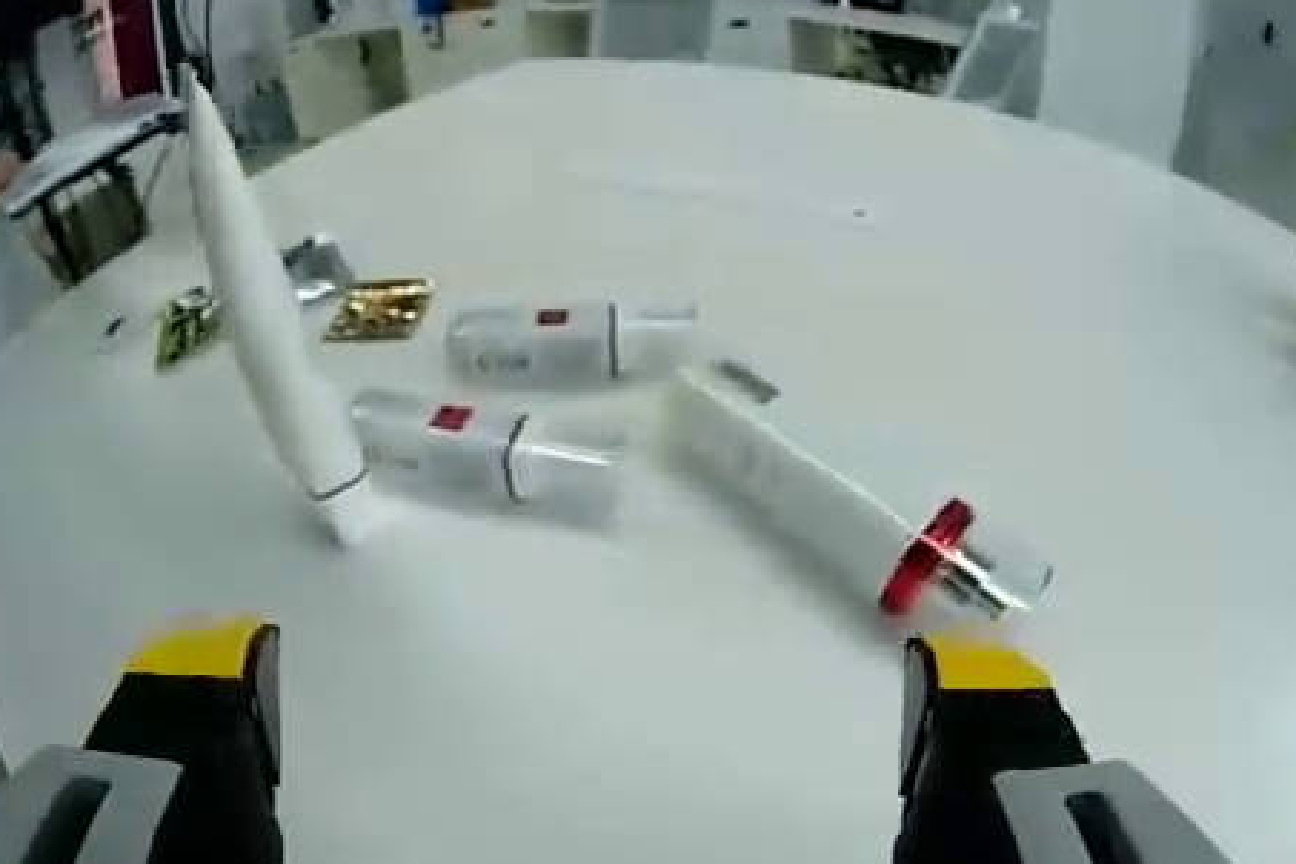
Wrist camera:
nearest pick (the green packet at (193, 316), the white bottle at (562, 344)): The white bottle
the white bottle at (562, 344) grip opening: 39 millimetres
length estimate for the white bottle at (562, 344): 118 millimetres
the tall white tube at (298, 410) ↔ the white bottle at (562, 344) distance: 135 millimetres
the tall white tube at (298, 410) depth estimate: 190 millimetres
